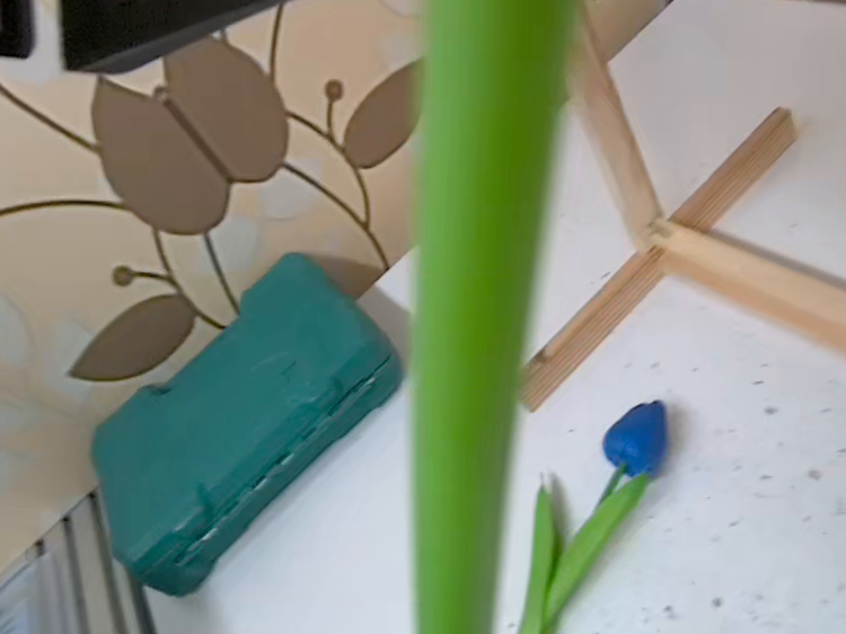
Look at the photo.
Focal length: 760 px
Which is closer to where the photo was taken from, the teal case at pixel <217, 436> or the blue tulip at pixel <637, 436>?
The blue tulip
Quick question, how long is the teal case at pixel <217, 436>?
24.5cm
